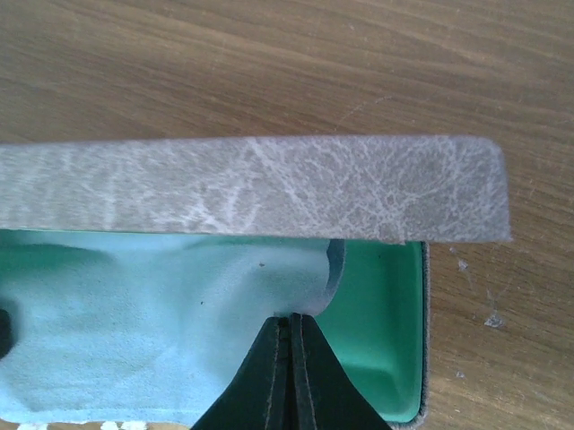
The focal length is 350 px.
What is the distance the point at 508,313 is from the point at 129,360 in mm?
127

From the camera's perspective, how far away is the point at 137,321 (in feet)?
0.339

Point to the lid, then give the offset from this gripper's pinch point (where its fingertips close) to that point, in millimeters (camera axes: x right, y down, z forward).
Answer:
(252, 188), offset (-6, -37, -38)

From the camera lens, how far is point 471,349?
0.124 m

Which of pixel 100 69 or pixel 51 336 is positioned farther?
pixel 100 69

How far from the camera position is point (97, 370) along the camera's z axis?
0.346 ft

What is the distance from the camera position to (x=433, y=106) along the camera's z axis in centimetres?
13.6

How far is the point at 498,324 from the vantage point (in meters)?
0.123

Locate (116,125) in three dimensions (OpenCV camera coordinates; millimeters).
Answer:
(-80, -42, 161)

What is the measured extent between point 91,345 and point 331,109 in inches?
4.68

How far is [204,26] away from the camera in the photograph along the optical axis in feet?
0.520

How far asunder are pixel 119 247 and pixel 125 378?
0.040 metres

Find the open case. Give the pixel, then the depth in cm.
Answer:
[386,332], 12.3 cm

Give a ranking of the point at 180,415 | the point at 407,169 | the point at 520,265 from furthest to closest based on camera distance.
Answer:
the point at 520,265 → the point at 180,415 → the point at 407,169

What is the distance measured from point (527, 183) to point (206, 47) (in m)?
0.143

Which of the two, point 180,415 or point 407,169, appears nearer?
point 407,169

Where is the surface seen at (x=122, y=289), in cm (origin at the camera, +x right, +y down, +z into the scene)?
(-4.9, 2.2, 10.4)

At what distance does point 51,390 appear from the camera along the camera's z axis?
110 mm

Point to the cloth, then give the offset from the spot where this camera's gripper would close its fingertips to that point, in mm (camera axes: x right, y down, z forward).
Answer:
[135, 332], offset (-46, 2, 8)

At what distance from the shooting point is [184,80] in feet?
0.516
